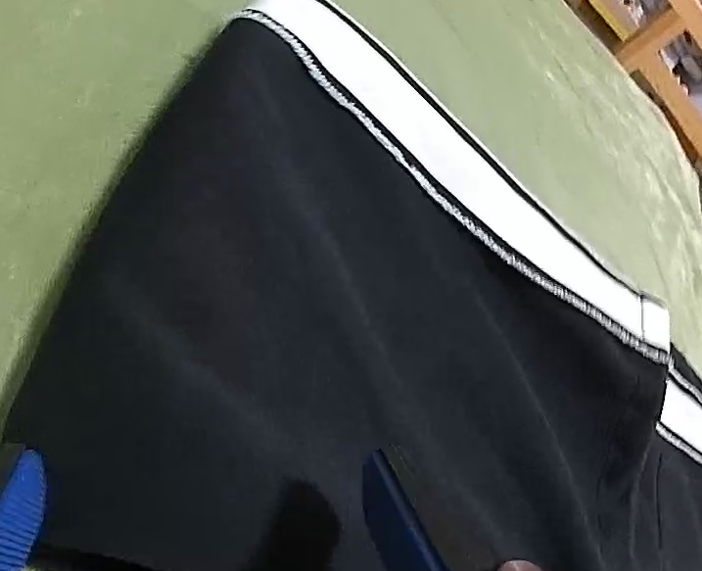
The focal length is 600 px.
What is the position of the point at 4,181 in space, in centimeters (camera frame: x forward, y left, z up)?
(15.7, 10.2, 3.2)

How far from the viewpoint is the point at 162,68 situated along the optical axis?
0.755 feet

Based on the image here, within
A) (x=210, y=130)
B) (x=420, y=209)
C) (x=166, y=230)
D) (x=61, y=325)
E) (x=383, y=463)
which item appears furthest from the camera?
(x=420, y=209)

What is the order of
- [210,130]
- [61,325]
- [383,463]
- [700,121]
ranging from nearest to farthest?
[383,463] → [61,325] → [210,130] → [700,121]

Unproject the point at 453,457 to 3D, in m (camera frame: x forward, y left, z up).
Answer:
(0.214, -0.040, -0.062)

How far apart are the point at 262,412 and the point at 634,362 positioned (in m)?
0.204

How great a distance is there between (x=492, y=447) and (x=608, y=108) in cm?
78.8

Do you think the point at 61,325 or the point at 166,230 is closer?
the point at 61,325

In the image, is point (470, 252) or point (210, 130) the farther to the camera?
point (470, 252)

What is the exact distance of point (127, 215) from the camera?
0.543 ft

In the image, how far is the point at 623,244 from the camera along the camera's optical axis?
562mm

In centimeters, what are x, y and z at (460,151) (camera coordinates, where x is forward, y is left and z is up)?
(27.3, -5.2, 6.1)

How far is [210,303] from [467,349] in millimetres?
114

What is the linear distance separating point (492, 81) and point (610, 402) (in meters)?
0.330

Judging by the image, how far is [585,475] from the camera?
261 millimetres

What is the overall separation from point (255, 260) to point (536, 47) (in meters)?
0.654

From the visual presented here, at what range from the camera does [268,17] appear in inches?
9.27

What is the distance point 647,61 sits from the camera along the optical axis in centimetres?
112.6

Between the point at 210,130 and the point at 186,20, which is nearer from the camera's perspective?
the point at 210,130

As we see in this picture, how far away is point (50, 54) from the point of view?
0.192 meters

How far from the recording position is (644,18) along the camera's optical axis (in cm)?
173.8

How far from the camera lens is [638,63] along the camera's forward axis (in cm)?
113.1

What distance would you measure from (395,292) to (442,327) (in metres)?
0.025
